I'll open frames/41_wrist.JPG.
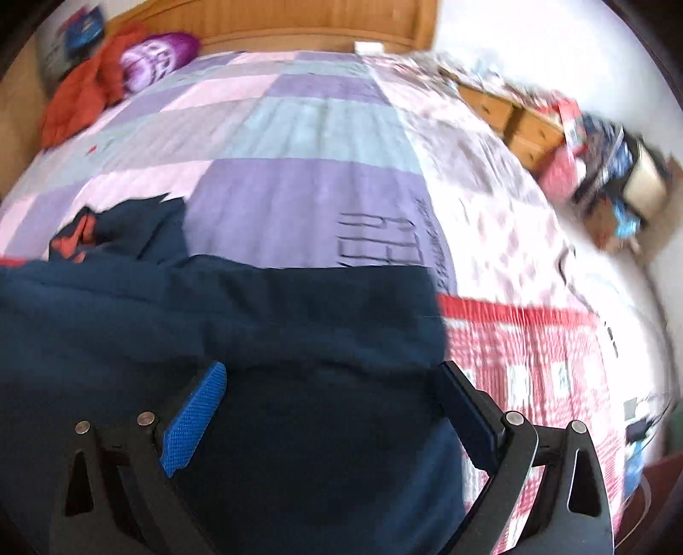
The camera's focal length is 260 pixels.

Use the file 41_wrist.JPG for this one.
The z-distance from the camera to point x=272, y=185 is 12.3 in.
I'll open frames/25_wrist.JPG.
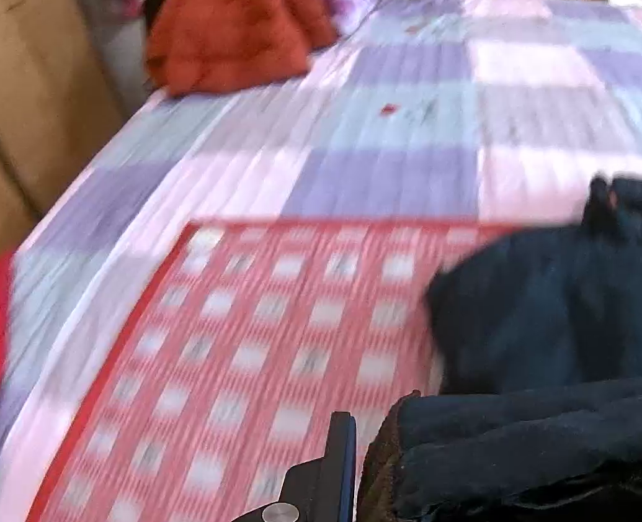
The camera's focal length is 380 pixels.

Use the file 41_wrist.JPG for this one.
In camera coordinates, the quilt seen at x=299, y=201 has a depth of 11.7 in.
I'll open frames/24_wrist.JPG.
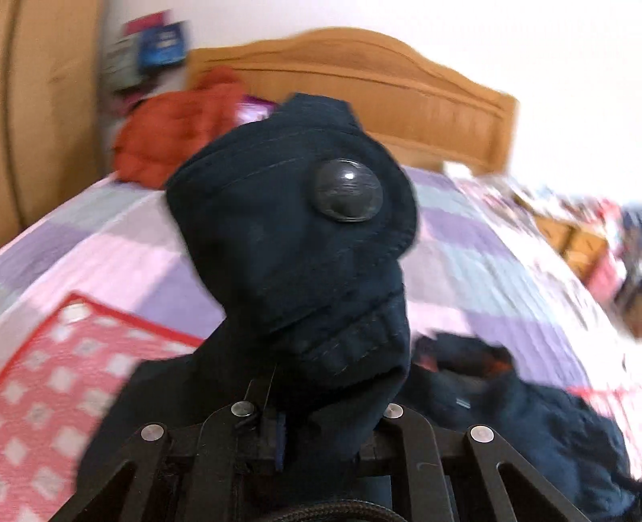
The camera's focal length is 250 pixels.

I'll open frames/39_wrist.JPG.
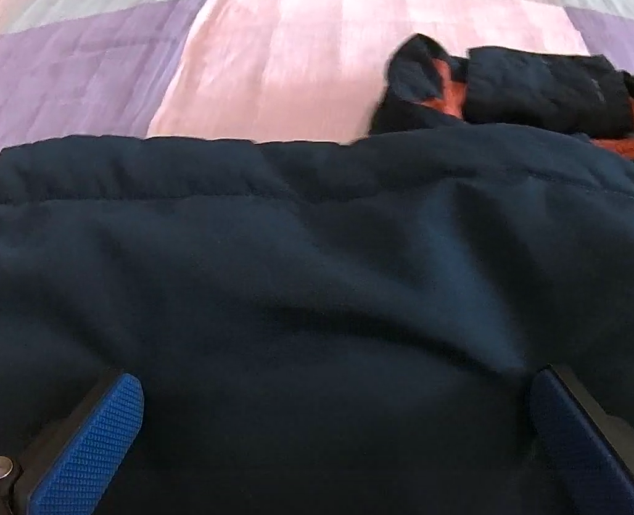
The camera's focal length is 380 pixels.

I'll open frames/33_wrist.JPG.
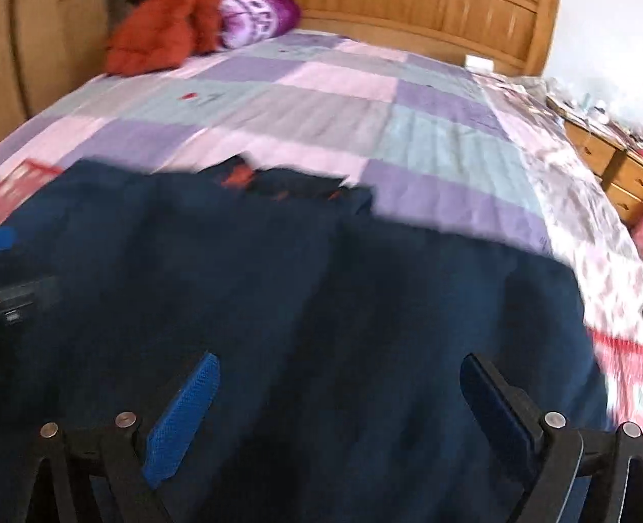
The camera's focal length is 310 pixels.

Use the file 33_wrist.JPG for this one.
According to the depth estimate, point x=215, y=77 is 31.4 in from the camera.
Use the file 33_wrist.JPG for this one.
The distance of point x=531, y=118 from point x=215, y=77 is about 42.9 in.
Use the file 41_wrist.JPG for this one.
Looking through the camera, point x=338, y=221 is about 11.2 in away.
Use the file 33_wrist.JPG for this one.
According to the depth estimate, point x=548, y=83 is 44.6 in from the camera.
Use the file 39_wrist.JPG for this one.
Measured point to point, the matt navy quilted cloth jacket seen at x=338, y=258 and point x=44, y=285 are 4.5 in apart.
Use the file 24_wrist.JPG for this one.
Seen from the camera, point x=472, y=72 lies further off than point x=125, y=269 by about 20.0 in.
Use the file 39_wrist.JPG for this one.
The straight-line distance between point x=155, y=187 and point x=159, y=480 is 4.3 in.
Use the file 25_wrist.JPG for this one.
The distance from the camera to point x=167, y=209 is 27.9 in.
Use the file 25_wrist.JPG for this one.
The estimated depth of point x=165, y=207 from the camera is 28.2 in.
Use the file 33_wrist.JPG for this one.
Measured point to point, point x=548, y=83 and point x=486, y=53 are 15.6 in apart.
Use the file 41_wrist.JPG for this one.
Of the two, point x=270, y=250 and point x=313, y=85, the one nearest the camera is point x=270, y=250.
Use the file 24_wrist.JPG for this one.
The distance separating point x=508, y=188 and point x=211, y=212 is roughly 58.2 in.
